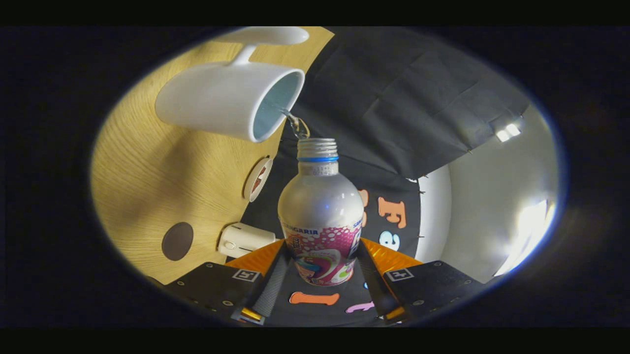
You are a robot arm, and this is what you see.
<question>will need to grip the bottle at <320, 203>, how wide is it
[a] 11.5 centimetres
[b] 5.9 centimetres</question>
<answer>b</answer>
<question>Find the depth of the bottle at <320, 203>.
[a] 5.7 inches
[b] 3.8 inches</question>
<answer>b</answer>
